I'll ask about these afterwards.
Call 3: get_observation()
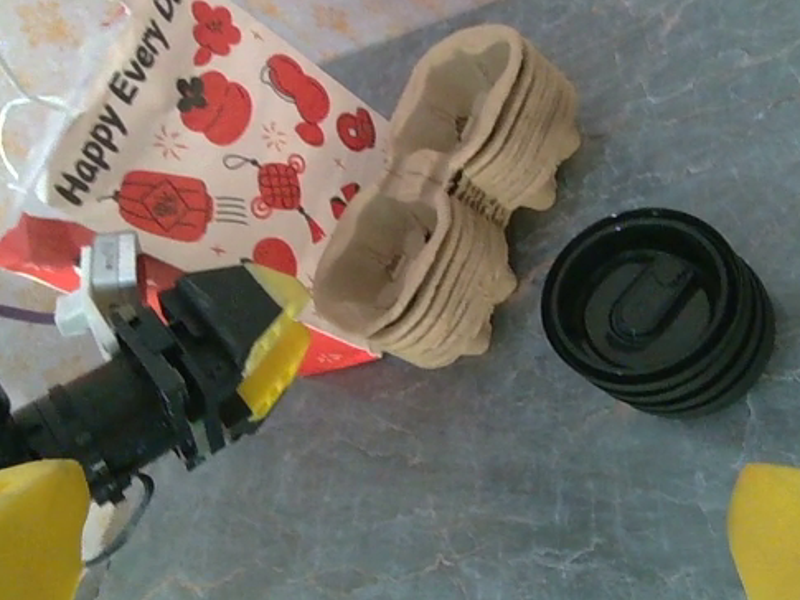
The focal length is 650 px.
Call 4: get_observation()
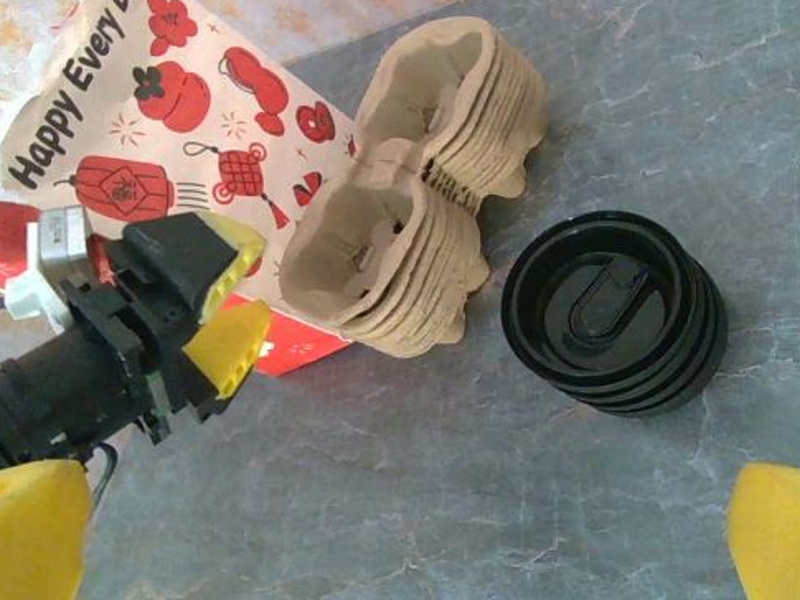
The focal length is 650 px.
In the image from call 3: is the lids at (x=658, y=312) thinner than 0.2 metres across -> yep
